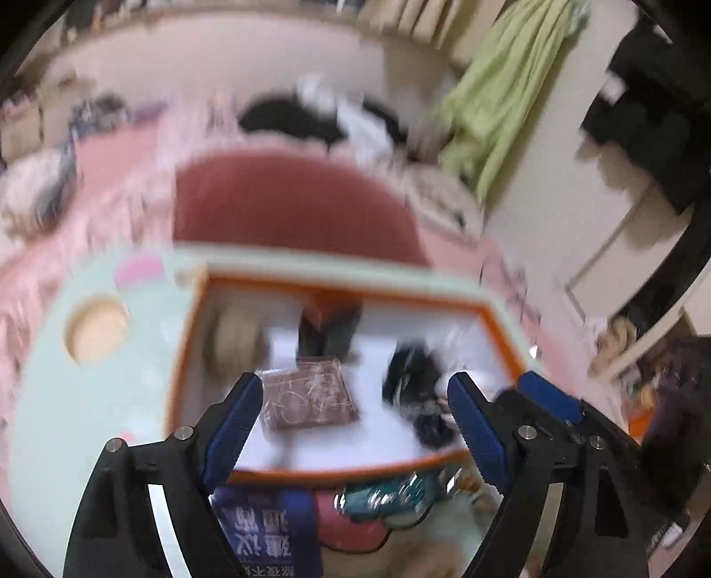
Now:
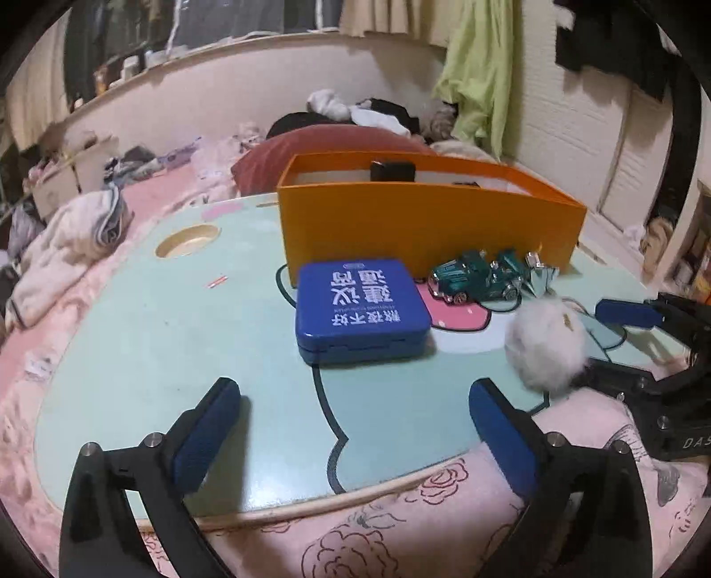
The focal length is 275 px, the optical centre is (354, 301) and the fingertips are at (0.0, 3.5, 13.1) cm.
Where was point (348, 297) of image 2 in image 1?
[250, 546]
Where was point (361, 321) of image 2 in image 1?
[261, 574]
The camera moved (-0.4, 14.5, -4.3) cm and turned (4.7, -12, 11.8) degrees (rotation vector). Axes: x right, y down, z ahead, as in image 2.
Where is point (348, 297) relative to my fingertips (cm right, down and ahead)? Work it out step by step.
Same point in image 1: (250, 546)
Lens distortion: too large to triangulate
Depth by eye ≈ 13.1 cm
Right of the camera = (x − centre x) × depth ÷ focal length = (348 − 354) × 13.1 ÷ 275 = -0.3 cm
Down from the camera = (y − centre y) × depth ÷ focal length = (297 − 301) × 13.1 ÷ 275 = -0.2 cm
From the fingertips = (right, down, depth) − fingertips = (-0.3, -0.2, 13.1) − (0.0, 3.5, 13.1) = (-0.3, -3.7, 0.0) cm
Between the fingers? no
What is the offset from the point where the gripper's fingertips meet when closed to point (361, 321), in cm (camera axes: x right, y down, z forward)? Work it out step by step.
Same point in image 1: (261, 574)
Lens distortion: too large to triangulate
Depth by eye ≈ 11.9 cm
Right of the camera = (x − centre x) × depth ÷ focal length = (361 − 354) × 11.9 ÷ 275 = 0.3 cm
Down from the camera = (y − centre y) × depth ÷ focal length = (321 − 301) × 11.9 ÷ 275 = 0.9 cm
From the fingertips = (right, down, depth) − fingertips = (0.3, 0.9, 11.9) − (0.0, 3.5, 13.1) = (0.3, -2.6, -1.2) cm
Between the fingers? no
